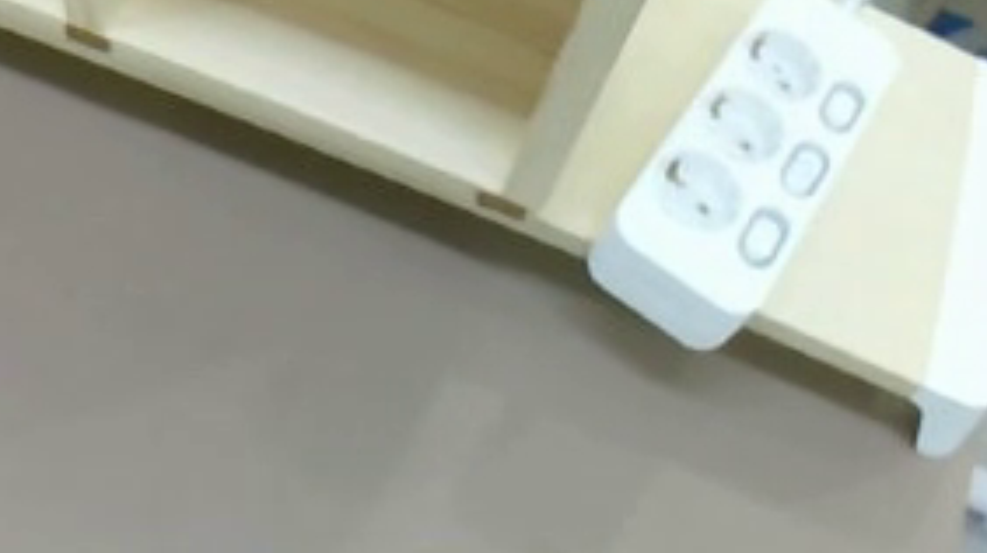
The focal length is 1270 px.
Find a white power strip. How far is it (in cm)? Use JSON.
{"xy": [729, 190], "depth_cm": 50.6}
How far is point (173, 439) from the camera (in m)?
0.525
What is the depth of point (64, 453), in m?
0.514
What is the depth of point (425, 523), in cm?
53.2
